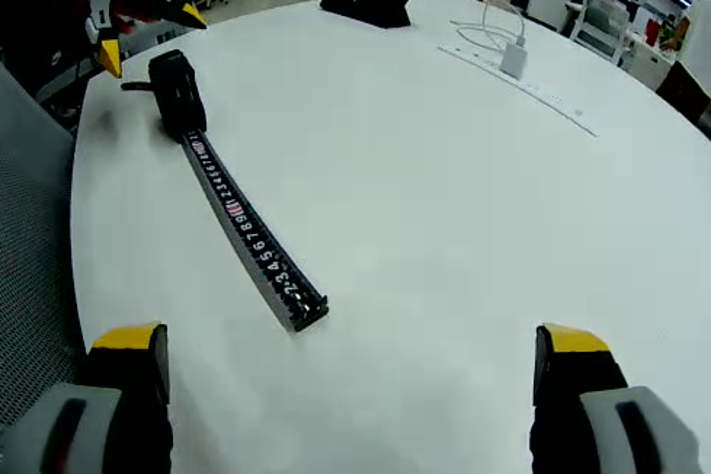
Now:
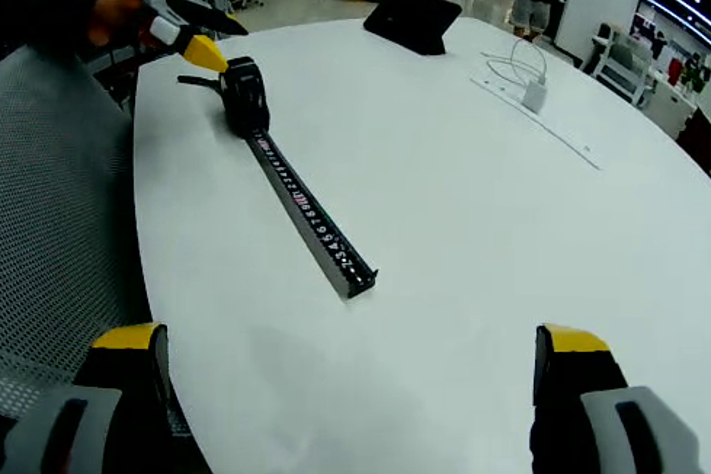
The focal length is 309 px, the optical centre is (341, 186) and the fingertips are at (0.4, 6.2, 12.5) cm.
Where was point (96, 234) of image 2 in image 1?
[36, 268]
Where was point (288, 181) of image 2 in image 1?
[222, 187]
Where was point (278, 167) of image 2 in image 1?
[212, 173]
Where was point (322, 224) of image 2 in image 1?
[259, 239]
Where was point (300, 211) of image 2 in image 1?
[233, 224]
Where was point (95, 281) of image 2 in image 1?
[34, 319]
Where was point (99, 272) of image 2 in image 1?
[39, 310]
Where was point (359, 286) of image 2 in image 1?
[306, 319]
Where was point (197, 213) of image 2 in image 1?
[128, 234]
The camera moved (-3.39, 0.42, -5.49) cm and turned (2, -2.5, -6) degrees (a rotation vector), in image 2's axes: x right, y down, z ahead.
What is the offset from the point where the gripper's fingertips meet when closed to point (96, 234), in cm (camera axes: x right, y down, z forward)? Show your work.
In image 1: (36, 268)
Lens distortion: too large to triangulate
Depth by eye: about 22.9 cm
Right of the camera: about -23.9 cm
Down from the camera: about 4.8 cm
From the fingertips = (right, down, depth) - fingertips = (-23.9, 4.8, 22.9) - (0.4, 6.2, 12.5) = (-24.3, -1.4, 10.4) cm
Between the fingers? no
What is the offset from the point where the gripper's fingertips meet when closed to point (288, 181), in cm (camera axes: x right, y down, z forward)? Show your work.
In image 1: (222, 187)
Lens distortion: too large to triangulate
Depth by eye: about 29.6 cm
Right of the camera = (x - centre x) * depth / focal length = (288 - 341) * 29.6 / 309 = -5.1 cm
Down from the camera = (y - centre y) * depth / focal length = (181 - 186) * 29.6 / 309 = -0.5 cm
From the fingertips = (right, down, depth) - fingertips = (-5.1, -0.5, 29.6) - (0.4, 6.2, 12.5) = (-5.5, -6.7, 17.1) cm
Between the fingers? no
